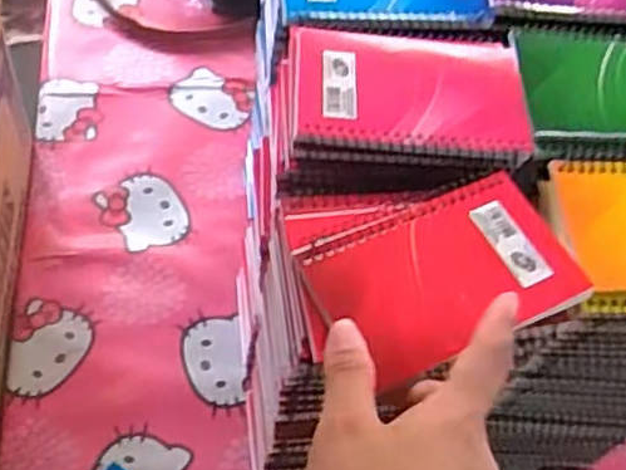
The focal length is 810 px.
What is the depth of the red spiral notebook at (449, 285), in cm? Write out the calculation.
Endpoints: (326, 327), (545, 222)
True span ~ 12.3 cm
Span in the image = sqrt((545 - 326)**2 + (327 - 222)**2) = 243 px
Depth = focal length * true span / span in the image = 810 * 12.3 / 243 = 41.0 cm
